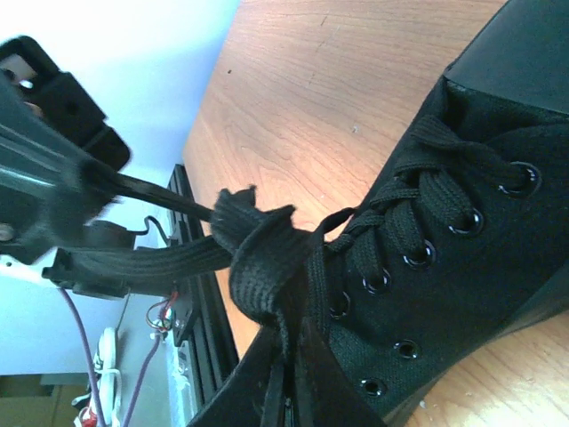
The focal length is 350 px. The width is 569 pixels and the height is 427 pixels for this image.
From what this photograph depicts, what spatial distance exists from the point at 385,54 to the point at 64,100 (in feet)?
0.60

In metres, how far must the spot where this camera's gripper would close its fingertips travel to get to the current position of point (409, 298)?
0.04

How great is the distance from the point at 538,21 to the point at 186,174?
613 millimetres

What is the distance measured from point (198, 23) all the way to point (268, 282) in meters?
0.65

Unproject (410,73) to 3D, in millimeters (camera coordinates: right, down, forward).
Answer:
(71, -79, 196)

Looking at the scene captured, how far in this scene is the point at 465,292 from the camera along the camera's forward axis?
10.0 centimetres

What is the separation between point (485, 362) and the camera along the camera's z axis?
5.03 inches

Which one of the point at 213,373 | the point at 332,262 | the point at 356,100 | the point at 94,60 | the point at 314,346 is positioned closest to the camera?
the point at 314,346

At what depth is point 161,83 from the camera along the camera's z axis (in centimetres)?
63.5

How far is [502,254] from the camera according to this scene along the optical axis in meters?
0.09

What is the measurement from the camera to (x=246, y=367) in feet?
0.21

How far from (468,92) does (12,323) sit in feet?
3.25

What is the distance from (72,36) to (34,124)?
1.946 ft

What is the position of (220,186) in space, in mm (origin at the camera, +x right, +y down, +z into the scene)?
(-79, -33, 431)

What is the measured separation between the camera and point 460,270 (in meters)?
0.10

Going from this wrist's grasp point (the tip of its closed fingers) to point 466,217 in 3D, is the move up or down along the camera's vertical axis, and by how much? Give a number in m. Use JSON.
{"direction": "up", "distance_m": 0.033}

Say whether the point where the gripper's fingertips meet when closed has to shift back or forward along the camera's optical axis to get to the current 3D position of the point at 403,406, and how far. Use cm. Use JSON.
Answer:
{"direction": "forward", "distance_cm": 3.2}

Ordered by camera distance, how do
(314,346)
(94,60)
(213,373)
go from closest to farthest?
(314,346) → (213,373) → (94,60)

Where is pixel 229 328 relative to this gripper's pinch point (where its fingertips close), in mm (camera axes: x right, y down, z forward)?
(-55, 80, 248)

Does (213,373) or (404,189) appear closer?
(404,189)

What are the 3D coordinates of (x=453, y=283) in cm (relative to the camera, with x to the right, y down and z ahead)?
(4.9, 2.0, 10.0)

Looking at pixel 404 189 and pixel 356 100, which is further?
pixel 356 100

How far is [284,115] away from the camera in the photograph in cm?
32.3

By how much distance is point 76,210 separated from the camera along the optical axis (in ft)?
0.31

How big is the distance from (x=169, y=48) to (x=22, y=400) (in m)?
3.00

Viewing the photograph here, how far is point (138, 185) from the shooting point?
0.10 m

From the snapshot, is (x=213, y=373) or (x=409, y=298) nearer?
(x=409, y=298)
